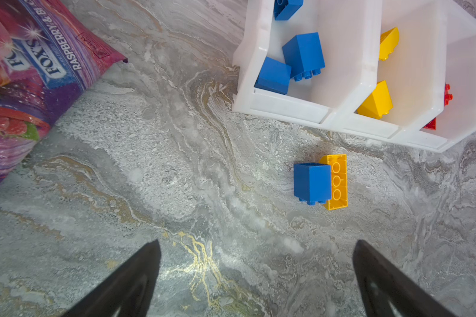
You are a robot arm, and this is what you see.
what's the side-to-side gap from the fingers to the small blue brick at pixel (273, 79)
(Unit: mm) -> 19 millimeters right
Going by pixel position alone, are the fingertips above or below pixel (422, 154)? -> Below
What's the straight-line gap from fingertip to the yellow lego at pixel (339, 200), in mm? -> Approx. 201 millimeters
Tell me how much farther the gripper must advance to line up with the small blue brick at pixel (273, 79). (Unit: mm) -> Approx. 166 millimeters
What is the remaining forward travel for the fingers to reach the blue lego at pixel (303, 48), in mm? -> Approx. 178 millimeters
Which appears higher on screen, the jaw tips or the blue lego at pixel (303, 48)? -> The blue lego at pixel (303, 48)
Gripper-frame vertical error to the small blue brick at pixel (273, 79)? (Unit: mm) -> 41 millimeters up
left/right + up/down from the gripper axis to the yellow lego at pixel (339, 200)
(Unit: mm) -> 108 millimeters right / 100 millimeters down
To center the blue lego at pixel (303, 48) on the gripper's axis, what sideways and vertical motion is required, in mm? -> 52 millimeters right / 70 millimeters up
